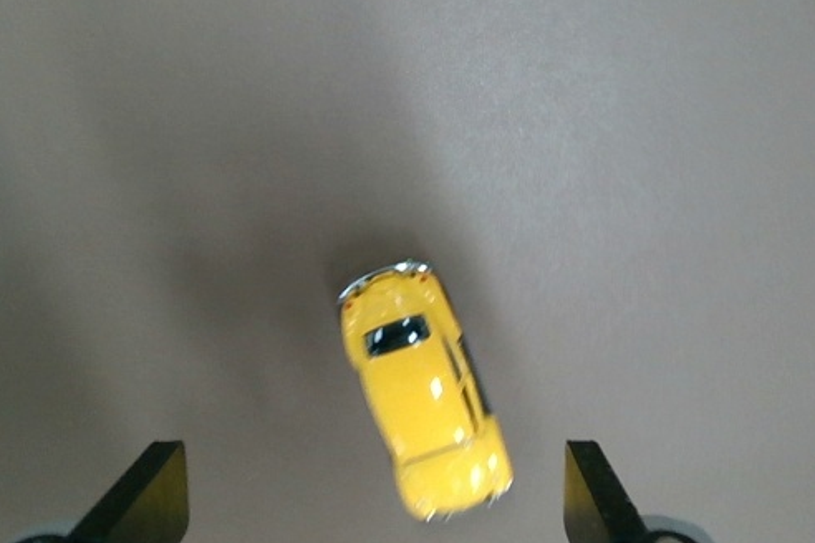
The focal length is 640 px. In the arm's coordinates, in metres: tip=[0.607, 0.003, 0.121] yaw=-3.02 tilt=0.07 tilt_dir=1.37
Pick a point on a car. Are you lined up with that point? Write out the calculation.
Car: at (423, 389)
Going straight down, the gripper lands at: (395, 341)
Error right in the image ≈ 0.010 m
Error up in the image ≈ -0.019 m
Image right, in the arm's axes = (cos(yaw), sin(yaw)) = (cos(-3.02), sin(-3.02)) = (-0.993, -0.121)
Image up, in the arm's axes = (-sin(yaw), cos(yaw)) = (0.121, -0.993)
Move = error right · image right + error up · image up = 0.010 · (-0.993, -0.121) + (-0.019) · (0.121, -0.993) = (-0.012, 0.018) m
Target = tip + move = (0.607, 0.003) + (-0.012, 0.018) = (0.595, 0.021) m
Distance to move = √((-0.012)² + 0.018²) = 0.022 m
Lined up (within 0.02 m)? 0.022 ≥ 0.02, so no
